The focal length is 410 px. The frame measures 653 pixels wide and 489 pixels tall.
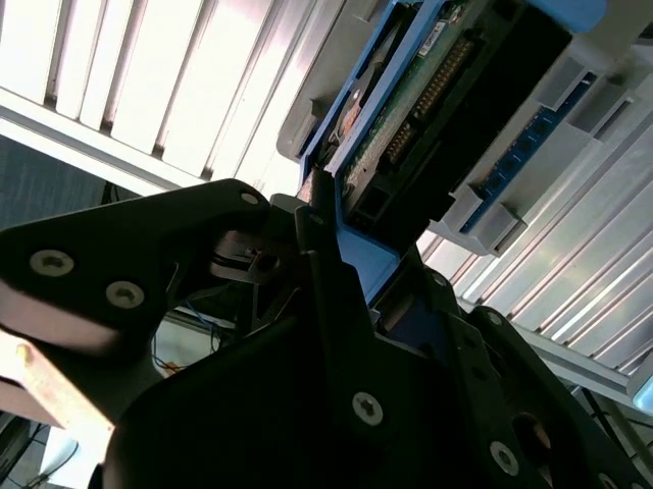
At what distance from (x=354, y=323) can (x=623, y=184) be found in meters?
0.349

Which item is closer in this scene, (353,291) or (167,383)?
(167,383)

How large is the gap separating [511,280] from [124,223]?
36.6cm

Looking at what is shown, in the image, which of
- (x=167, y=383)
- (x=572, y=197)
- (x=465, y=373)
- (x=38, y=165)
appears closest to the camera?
(x=167, y=383)

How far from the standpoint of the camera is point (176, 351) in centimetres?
136.1

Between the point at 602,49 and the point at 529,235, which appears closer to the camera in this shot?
the point at 602,49

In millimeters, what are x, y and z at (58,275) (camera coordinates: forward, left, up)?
(65, 43, -5)

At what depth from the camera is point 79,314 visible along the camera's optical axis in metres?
0.061

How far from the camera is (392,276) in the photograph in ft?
0.439

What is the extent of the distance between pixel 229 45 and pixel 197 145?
77 millimetres

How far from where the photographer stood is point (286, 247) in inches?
4.26

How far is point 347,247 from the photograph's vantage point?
124 mm

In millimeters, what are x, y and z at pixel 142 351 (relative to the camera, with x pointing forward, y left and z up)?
(68, 31, -19)

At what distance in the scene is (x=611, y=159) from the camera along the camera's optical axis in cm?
31.6

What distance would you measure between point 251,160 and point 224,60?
0.073 metres

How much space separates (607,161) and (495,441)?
329 millimetres

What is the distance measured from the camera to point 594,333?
0.411m

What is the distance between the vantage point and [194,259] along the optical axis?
0.324 ft

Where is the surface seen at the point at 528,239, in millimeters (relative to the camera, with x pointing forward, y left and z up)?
(352, -178, 2)

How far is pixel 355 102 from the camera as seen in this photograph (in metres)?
0.198

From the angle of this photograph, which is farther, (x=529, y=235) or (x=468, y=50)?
(x=529, y=235)

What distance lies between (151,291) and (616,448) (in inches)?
4.00

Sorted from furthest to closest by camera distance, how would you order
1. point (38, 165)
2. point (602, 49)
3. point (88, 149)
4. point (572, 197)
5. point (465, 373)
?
point (38, 165) > point (572, 197) > point (88, 149) > point (602, 49) > point (465, 373)
